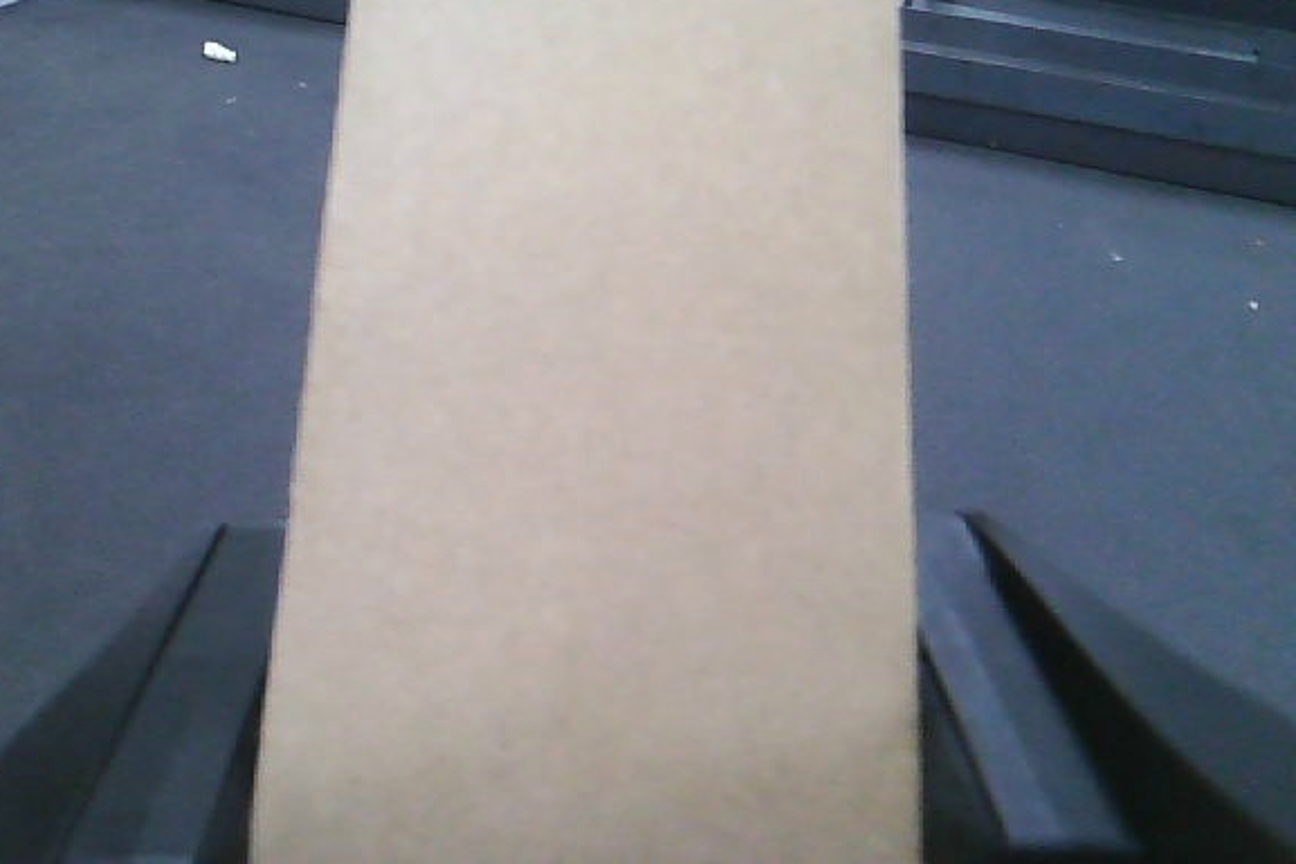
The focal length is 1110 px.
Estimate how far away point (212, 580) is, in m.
0.096
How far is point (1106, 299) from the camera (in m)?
0.798
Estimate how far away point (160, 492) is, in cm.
55.8
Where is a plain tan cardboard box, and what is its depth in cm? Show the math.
Location: (594, 622)
Opposite edges: (315, 325), (904, 325)
Span in pixels = 904 - 315 = 589 px
Real span ≈ 4.6 cm
Depth = focal length × real span / span in pixels = 1110 × 4.6 / 589 = 8.7 cm
